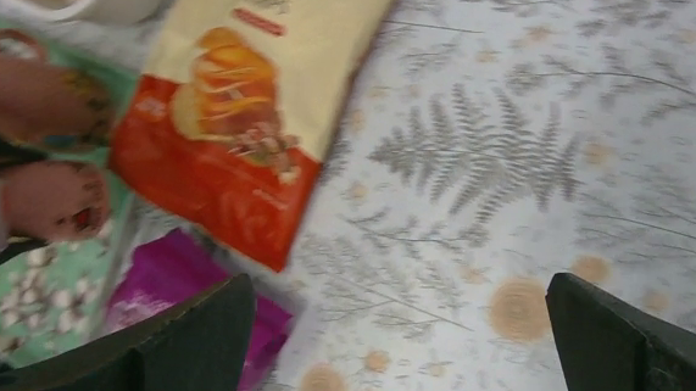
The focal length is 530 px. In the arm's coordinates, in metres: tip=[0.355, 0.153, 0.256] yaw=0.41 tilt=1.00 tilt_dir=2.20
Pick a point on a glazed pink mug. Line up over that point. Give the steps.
Glazed pink mug: at (38, 100)
Where the gripper would land: (513, 273)
Gap right in the picture: about -0.380 m
Gap up in the picture: about 0.144 m
Picture right, in the arm's axes = (cos(yaw), sin(yaw)) = (cos(0.41), sin(0.41)) = (0.917, 0.399)
Picture up, in the arm's axes = (-sin(yaw), cos(yaw)) = (-0.399, 0.917)
Move = gap right * picture right + gap up * picture up = -0.380 * (0.917, 0.399) + 0.144 * (-0.399, 0.917) = (-0.406, -0.020) m
New position = tip + move = (0.355, 0.153) + (-0.406, -0.020) = (-0.051, 0.133) m
Distance to move = sqrt((-0.406)^2 + (-0.020)^2) = 0.406 m
Already lined up (within 0.02 m)? 0.406 >= 0.02, so no
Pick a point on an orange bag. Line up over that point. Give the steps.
Orange bag: at (224, 133)
Where the gripper would land: (513, 273)
Gap right in the picture: about -0.225 m
Gap up in the picture: about 0.114 m
Picture right, in the arm's axes = (cos(yaw), sin(yaw)) = (cos(0.41), sin(0.41)) = (0.917, 0.399)
Picture up, in the arm's axes = (-sin(yaw), cos(yaw)) = (-0.399, 0.917)
Move = gap right * picture right + gap up * picture up = -0.225 * (0.917, 0.399) + 0.114 * (-0.399, 0.917) = (-0.252, 0.015) m
New position = tip + move = (0.355, 0.153) + (-0.252, 0.015) = (0.103, 0.168) m
Distance to move = sqrt((-0.252)^2 + 0.015^2) = 0.252 m
Already lined up (within 0.02 m)? 0.252 >= 0.02, so no
